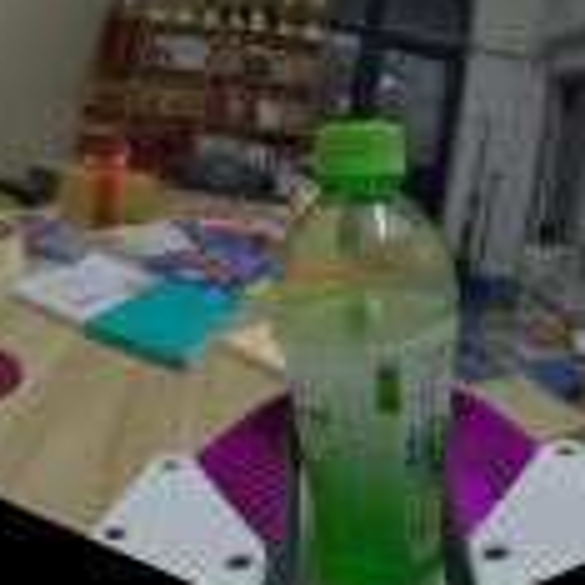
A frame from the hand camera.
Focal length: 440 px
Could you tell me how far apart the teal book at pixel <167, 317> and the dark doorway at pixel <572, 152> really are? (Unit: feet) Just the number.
12.4

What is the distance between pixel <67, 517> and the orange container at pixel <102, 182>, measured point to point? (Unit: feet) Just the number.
2.4

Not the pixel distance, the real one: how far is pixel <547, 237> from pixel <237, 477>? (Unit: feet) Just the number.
13.9

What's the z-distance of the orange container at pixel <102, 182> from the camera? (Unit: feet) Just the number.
2.6

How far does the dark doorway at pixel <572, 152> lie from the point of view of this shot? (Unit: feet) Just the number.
10.0

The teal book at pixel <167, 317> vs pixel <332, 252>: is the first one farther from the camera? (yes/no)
Yes

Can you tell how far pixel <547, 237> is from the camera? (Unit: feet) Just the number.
11.7

